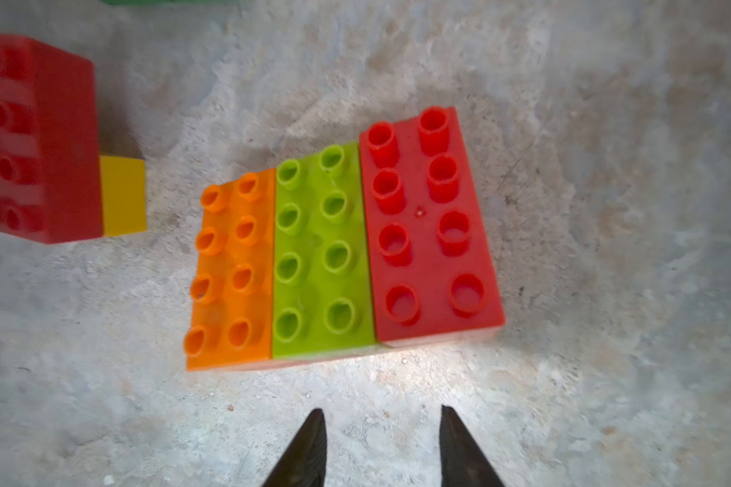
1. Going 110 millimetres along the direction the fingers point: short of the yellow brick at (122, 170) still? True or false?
false
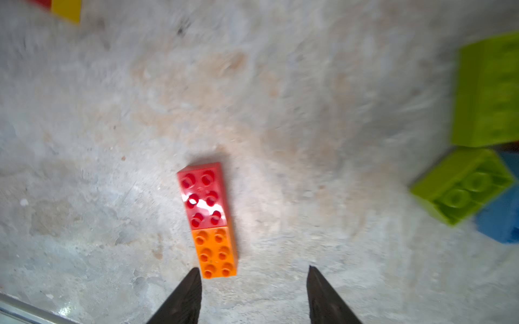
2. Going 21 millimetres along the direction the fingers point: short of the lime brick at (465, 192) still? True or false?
true
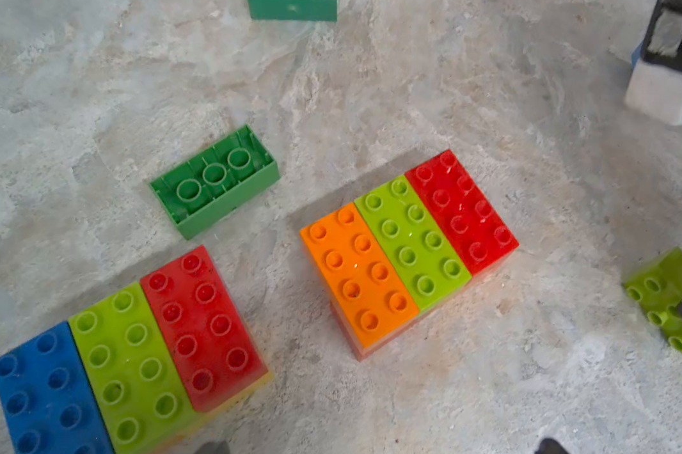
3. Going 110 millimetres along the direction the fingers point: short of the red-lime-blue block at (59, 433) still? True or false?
false
